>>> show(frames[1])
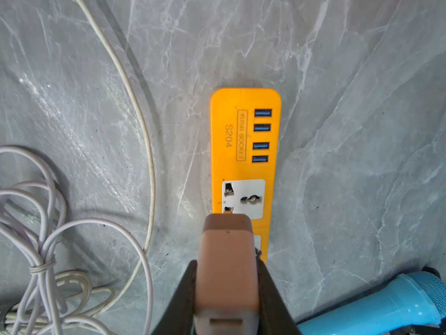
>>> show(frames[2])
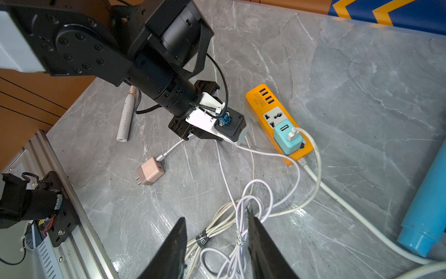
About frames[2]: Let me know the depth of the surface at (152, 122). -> ~420 millimetres.
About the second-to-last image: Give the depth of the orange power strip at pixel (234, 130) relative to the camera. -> ~129 millimetres.
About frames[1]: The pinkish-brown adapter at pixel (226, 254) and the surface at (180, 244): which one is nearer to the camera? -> The pinkish-brown adapter at pixel (226, 254).
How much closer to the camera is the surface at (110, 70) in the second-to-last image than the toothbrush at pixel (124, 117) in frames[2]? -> 289 millimetres.
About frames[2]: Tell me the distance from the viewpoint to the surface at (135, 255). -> ~310 millimetres.
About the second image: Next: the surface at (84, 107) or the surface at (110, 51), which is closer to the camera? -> The surface at (110, 51).
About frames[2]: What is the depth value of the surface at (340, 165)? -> ~267 millimetres.
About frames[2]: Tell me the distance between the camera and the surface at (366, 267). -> ~217 millimetres.
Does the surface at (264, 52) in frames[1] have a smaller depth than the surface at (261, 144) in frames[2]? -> Yes.
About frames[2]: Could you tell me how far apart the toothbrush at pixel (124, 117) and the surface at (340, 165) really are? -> ~499 millimetres.
